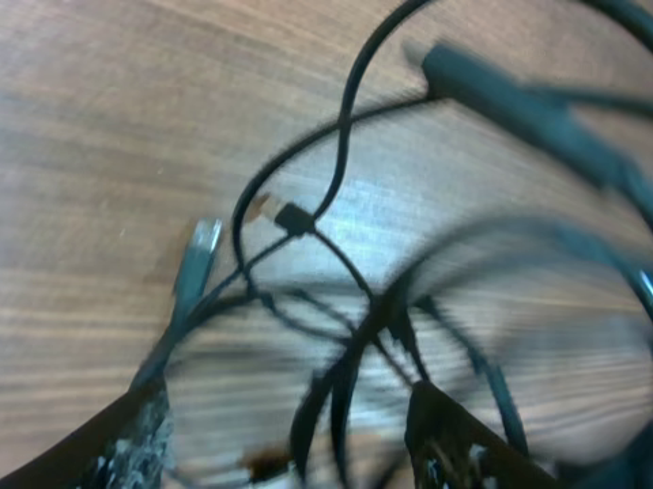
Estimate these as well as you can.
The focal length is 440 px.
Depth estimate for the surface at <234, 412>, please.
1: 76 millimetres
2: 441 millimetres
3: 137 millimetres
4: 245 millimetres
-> 4
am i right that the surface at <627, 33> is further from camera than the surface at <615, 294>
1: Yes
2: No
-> 2
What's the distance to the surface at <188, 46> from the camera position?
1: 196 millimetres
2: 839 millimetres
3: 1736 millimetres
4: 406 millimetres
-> 1
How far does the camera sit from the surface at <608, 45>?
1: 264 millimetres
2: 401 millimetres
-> 2
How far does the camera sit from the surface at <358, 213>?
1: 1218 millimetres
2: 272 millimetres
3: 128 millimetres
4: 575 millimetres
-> 2
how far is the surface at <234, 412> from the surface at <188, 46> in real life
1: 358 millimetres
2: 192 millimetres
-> 2
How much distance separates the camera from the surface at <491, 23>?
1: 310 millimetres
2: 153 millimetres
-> 1
